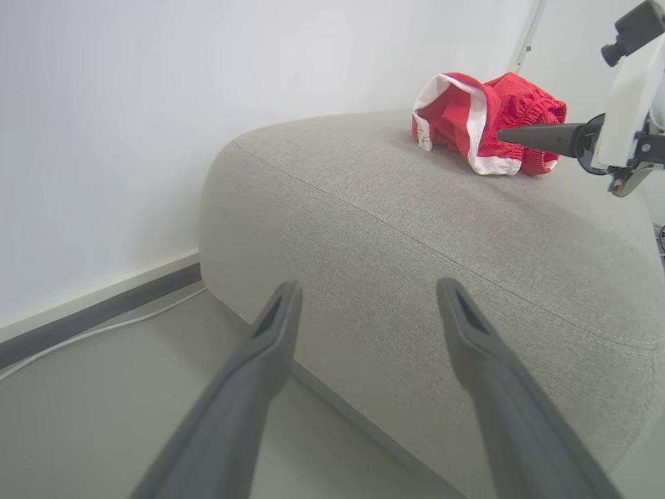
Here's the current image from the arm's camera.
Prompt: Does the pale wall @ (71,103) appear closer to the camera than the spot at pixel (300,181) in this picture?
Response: No.

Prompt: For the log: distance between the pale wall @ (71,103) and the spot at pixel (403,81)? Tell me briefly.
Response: Estimated: 74.0 centimeters.

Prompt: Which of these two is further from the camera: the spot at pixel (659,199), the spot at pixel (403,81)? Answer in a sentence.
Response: The more distant is the spot at pixel (659,199).

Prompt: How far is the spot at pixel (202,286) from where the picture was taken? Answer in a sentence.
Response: The depth is 69.4 centimeters.

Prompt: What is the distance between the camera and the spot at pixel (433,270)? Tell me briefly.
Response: About 28.6 centimeters.

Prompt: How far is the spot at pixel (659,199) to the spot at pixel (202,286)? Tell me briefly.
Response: Straight line: 161.6 centimeters.

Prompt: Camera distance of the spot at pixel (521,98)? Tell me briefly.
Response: Estimated at 34.9 centimeters.

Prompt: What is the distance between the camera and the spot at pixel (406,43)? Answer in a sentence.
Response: I'd say 81.7 centimeters.

